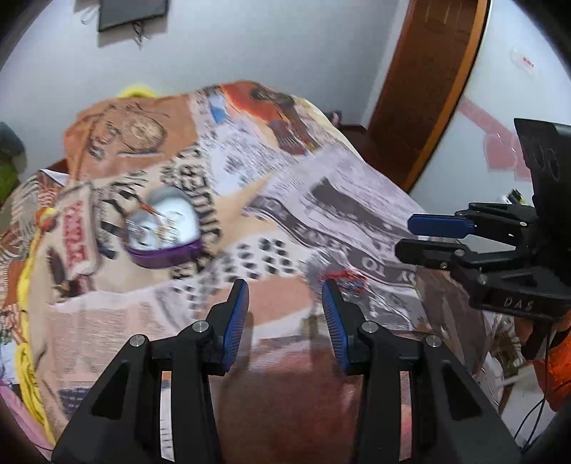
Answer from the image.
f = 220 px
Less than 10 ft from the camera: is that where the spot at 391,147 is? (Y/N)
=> Y
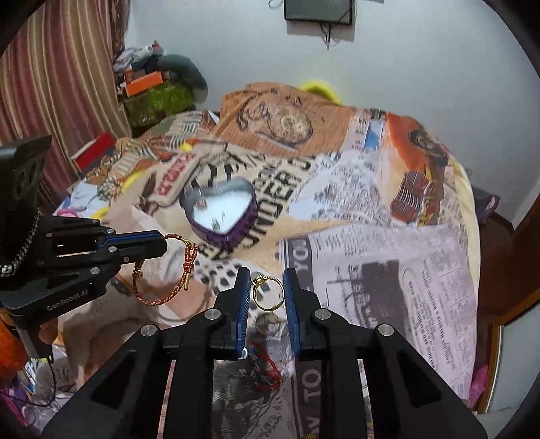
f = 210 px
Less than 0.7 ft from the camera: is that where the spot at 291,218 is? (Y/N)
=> N
